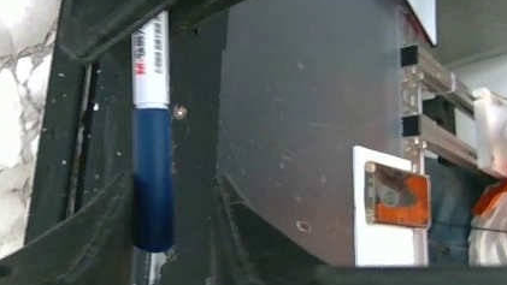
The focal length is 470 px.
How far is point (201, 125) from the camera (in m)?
0.394
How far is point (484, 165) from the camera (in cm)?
86.8
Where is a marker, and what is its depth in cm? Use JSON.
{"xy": [152, 138], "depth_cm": 13.6}
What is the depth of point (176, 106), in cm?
37.5
